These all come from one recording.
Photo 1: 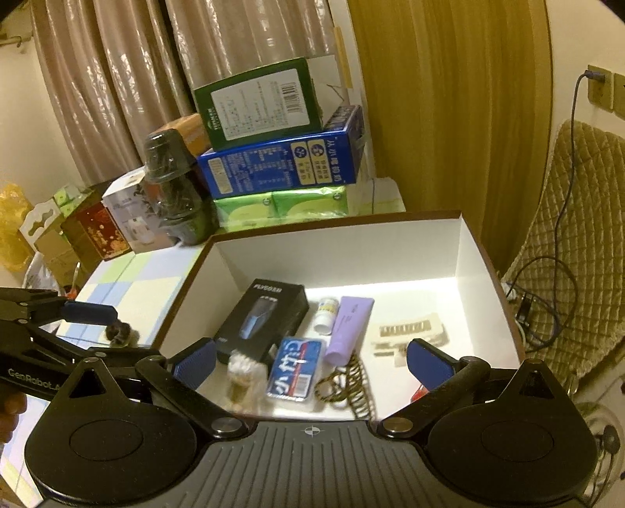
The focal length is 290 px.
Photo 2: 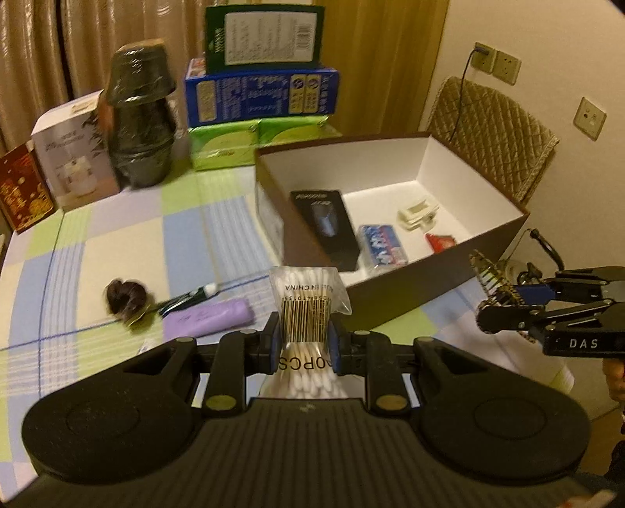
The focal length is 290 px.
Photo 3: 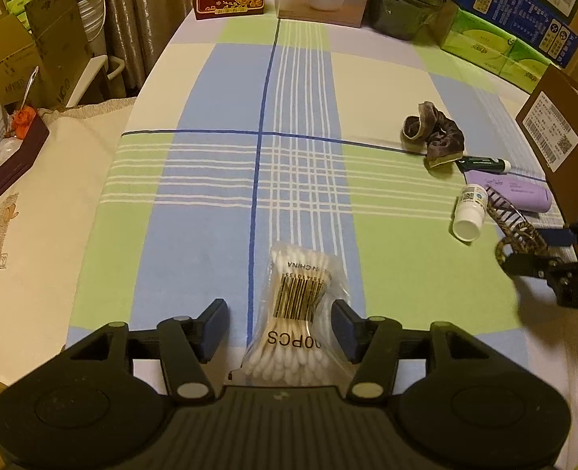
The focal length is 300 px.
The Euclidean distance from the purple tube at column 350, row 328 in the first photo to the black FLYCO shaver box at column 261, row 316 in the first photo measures 110mm.
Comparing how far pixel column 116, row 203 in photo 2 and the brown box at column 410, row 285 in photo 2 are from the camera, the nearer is the brown box at column 410, row 285 in photo 2.
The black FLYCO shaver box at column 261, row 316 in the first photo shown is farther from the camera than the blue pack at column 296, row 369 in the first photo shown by 51mm.
